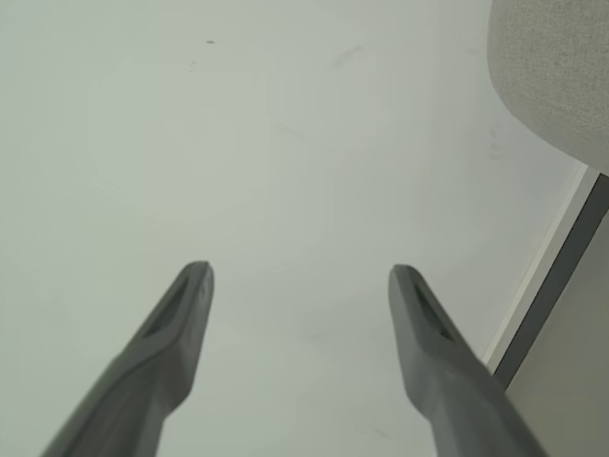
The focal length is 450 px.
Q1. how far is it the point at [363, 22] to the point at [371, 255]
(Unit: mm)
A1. Best guess: 318 mm.

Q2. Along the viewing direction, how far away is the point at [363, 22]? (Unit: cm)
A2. Approximately 53.9 cm.

